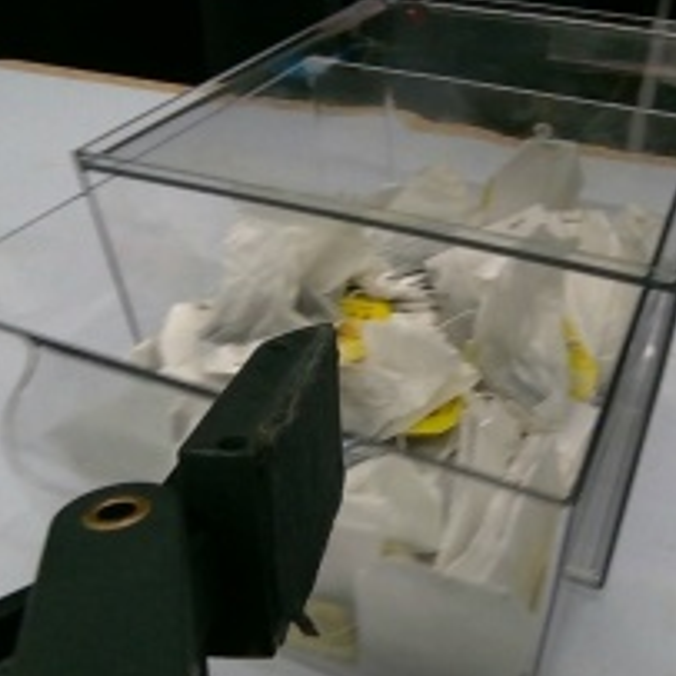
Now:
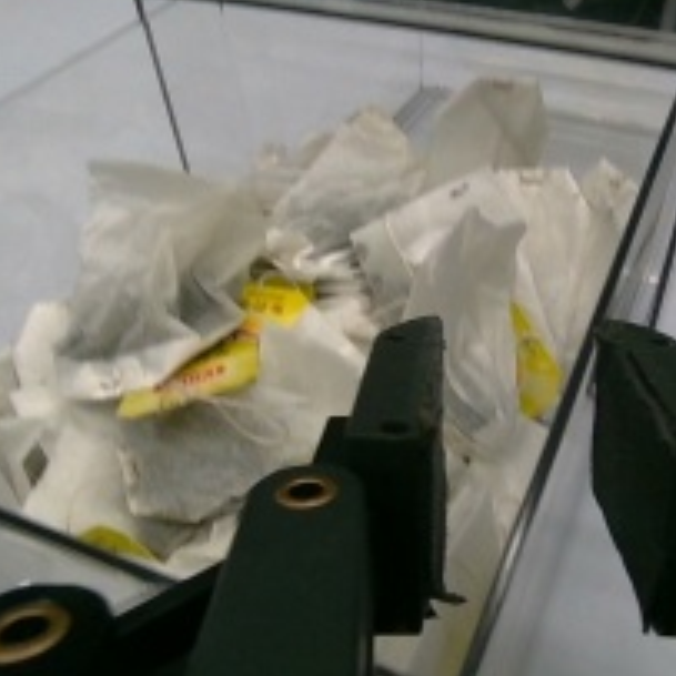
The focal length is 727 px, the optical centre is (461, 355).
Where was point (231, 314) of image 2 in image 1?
moved
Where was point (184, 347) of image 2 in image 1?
hidden
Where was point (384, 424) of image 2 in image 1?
on the gripper
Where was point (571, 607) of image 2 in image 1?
out of view
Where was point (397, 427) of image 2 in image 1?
on the gripper
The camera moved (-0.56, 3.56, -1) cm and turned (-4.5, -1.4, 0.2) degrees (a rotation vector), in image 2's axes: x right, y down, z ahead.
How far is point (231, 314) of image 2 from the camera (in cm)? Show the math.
In image 1: it moved, so can't triangulate
Depth ≈ 15.9 cm
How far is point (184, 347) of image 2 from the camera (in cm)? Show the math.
In image 1: hidden, so can't triangulate
Depth ≈ 15.1 cm
